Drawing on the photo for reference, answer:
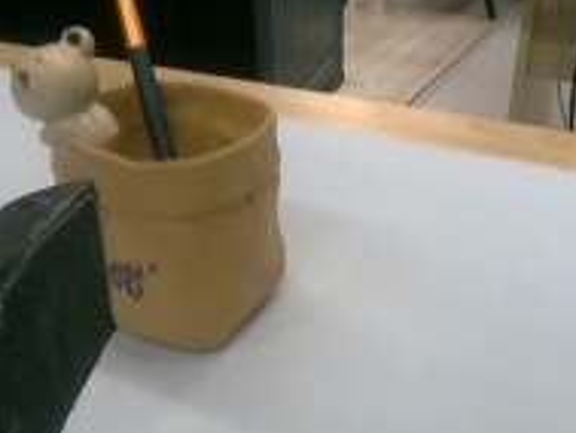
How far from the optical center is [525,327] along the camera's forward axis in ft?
0.799

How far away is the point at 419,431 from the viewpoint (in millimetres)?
204

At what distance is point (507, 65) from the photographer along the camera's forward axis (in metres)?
2.538

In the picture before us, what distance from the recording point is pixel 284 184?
35.0cm

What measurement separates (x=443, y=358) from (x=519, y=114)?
4.738 ft

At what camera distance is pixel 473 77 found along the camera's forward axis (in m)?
2.439

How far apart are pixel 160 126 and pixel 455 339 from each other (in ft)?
0.444

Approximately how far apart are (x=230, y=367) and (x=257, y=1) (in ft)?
4.654

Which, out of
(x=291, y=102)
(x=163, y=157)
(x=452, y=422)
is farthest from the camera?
(x=291, y=102)

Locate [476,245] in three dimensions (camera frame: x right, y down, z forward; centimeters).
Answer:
(8.5, 1.3, 29.3)

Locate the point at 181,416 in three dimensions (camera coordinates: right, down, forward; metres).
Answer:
(-0.034, 0.065, 0.215)

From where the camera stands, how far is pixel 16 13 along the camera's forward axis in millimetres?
1477

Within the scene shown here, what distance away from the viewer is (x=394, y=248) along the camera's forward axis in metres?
0.294

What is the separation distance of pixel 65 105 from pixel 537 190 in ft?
0.759

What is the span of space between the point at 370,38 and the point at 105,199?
2856mm

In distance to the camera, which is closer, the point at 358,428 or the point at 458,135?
the point at 358,428

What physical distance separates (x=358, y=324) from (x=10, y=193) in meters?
0.205

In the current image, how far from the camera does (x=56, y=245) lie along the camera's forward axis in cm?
8.5

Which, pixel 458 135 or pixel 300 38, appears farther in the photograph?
pixel 300 38

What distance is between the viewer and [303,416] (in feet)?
0.697

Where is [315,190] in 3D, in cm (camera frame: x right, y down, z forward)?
(1.5, -1.3, 34.2)

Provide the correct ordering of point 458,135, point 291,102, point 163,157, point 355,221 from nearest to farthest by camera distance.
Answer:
point 163,157
point 355,221
point 458,135
point 291,102

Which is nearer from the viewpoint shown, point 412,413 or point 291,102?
point 412,413
